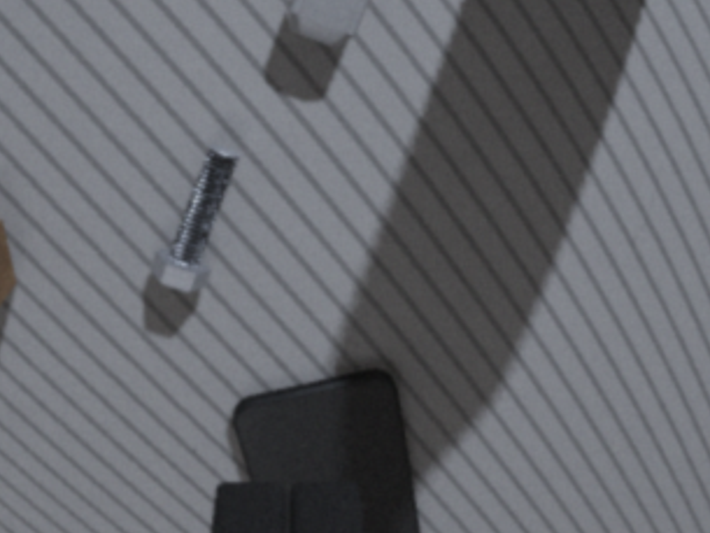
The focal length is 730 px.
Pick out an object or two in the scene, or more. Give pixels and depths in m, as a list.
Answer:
- phone [345,448]: 0.299 m
- bolt [196,226]: 0.253 m

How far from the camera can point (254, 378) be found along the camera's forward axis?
29.1 cm

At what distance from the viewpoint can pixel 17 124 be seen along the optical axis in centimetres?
24.3

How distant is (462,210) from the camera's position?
0.279 metres

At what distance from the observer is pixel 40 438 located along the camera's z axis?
28.7 cm

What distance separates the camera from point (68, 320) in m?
0.271

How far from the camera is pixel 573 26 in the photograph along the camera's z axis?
10.23 inches

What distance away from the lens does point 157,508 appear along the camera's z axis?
307mm

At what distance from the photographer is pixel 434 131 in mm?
267
